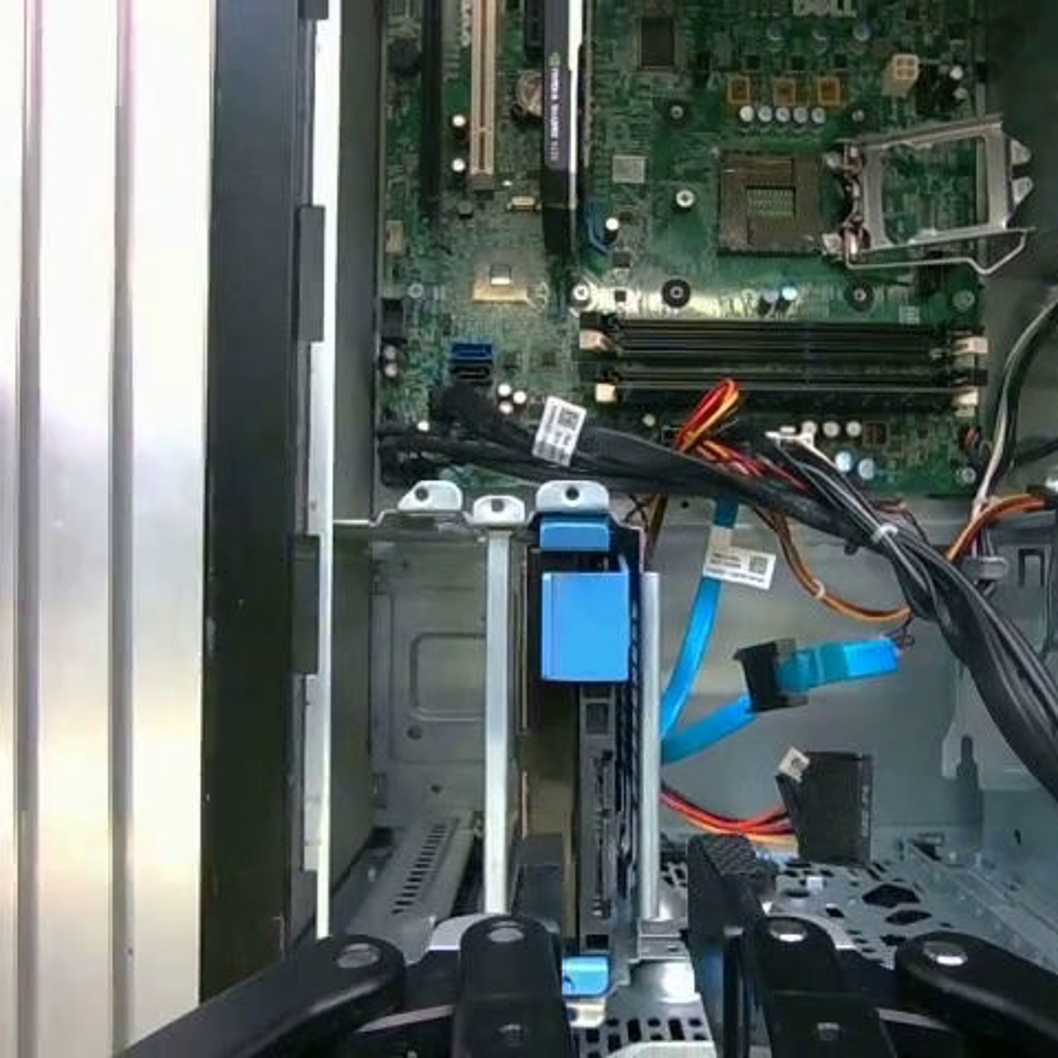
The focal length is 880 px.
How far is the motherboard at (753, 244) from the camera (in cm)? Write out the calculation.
Physical size ≈ 23.3 cm
Opposite edges: (382, 239), (966, 247)
Size in pixels = √((966 − 382)² + (247 − 239)²) = 584 px
Depth = focal length × physical size ÷ size in pixels = 880 × 23.3 ÷ 584 = 35.1 cm
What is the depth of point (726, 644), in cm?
36.8
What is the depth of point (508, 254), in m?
0.354
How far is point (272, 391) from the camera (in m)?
0.194
